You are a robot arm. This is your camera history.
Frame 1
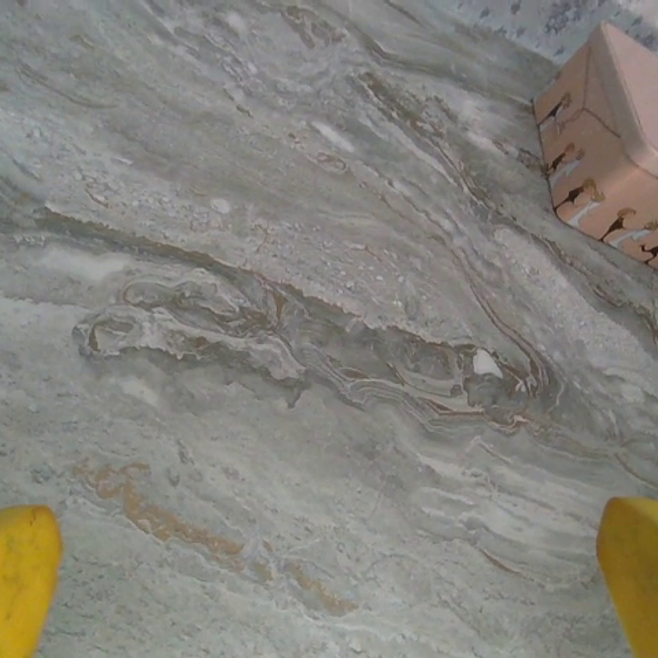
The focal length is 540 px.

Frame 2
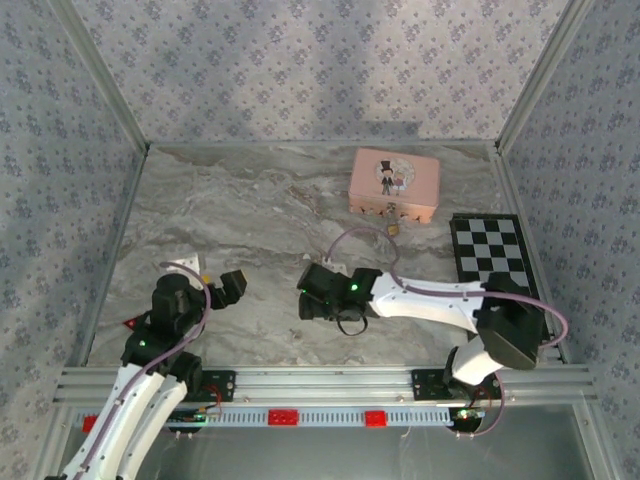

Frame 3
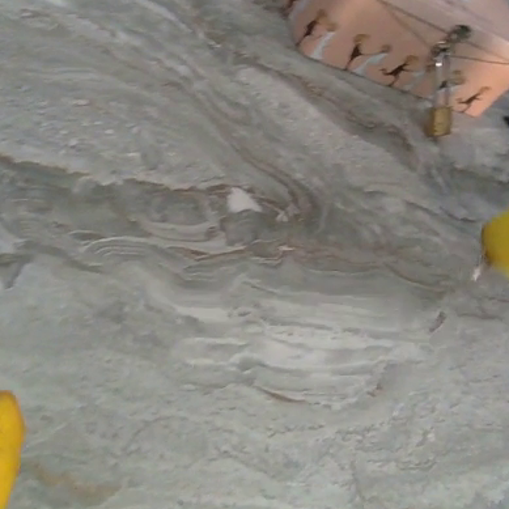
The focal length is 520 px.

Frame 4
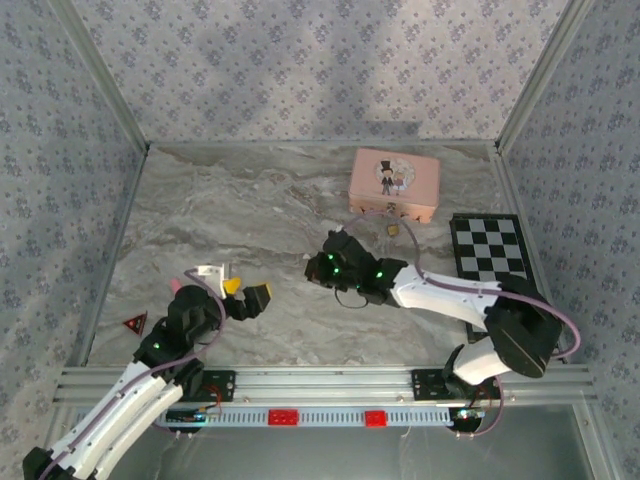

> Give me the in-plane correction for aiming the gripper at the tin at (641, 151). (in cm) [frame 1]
right by 22.6 cm, up by 2.3 cm
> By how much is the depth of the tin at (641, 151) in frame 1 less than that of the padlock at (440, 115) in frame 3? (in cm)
7.9 cm
